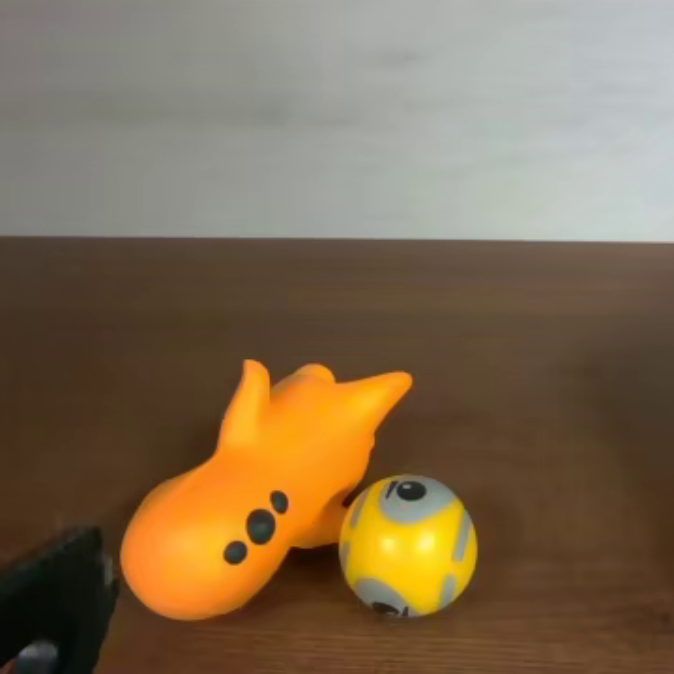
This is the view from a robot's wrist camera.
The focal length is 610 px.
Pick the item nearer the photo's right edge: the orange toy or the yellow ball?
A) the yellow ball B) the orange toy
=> A
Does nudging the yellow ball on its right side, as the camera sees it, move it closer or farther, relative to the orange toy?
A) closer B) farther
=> A
